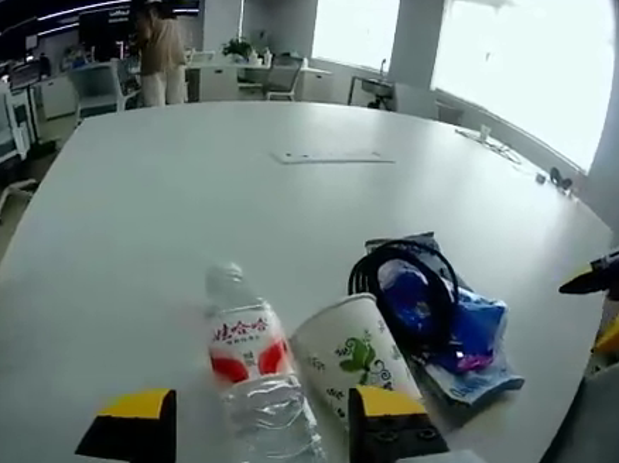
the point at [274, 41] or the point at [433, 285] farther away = The point at [274, 41]
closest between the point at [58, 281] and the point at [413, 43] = The point at [58, 281]
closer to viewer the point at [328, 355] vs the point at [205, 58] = The point at [328, 355]
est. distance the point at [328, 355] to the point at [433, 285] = 14 centimetres
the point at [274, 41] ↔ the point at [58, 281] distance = 591 centimetres
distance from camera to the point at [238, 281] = 22 centimetres
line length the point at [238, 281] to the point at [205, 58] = 461 centimetres
